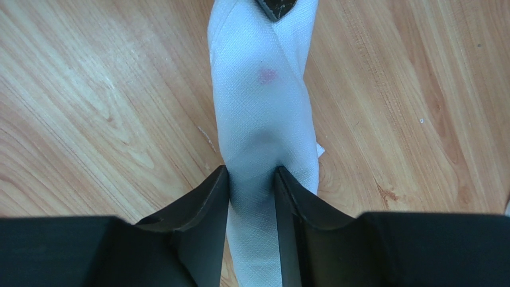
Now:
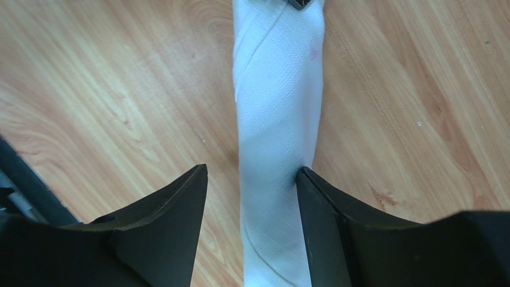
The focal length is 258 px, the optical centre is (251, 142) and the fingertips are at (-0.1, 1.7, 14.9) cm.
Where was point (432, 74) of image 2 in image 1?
[435, 73]
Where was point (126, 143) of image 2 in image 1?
[109, 146]
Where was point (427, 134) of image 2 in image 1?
[427, 130]
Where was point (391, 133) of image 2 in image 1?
[398, 130]
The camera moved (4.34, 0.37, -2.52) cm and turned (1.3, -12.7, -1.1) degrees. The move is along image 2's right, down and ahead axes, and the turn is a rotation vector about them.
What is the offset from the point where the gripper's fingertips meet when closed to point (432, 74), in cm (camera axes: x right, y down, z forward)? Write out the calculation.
Match in image 1: (435, 73)
Lens distortion: small
With the camera's turn undone = (435, 73) rotated by (-1.3, 12.7, 1.1) degrees = (539, 70)
Disparity in x = 539 - 432 = 107 px
Pixels from centre = 539 - 251 = 288 px
Depth = (focal length * move right - pixels from centre * move ahead) / disparity = (258 * 4.34 - 288 * (-2.52)) / 107 = (1119.72 - (-725.76)) / 107 = 1845.48 / 107 = 17.2 cm
Right of the camera ~ 12.2 cm
Down from the camera ~ -4.7 cm
From the fingertips = (right, down, depth) - fingertips = (12.2, -4.7, 17.2) - (-0.1, 1.7, 14.9) = (12.3, -6.4, 2.3) cm
Between the fingers? no
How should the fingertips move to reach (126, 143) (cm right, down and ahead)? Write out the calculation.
Match in image 1: (109, 146)
Lens distortion: small
With the camera's turn undone = (109, 146) rotated by (-1.3, 12.7, 1.1) degrees = (176, 149)
Disparity in x = 176 - 126 = 50 px
Pixels from centre = 176 - 251 = -75 px
Depth = (focal length * move right - pixels from centre * move ahead) / disparity = (258 * 4.34 - (-75) * (-2.52)) / 50 = (1119.72 - 189) / 50 = 930.72 / 50 = 18.6 cm
Right of the camera = (x - centre x) * depth / focal length = (126 - 251) * 18.6 / 258 = -9.0 cm
Down from the camera = (y - centre y) * depth / focal length = (143 - 142) * 18.6 / 258 = 0.1 cm
From the fingertips = (right, down, depth) - fingertips = (-9.0, 0.1, 18.6) - (-0.1, 1.7, 14.9) = (-8.9, -1.6, 3.7) cm
Between the fingers? no
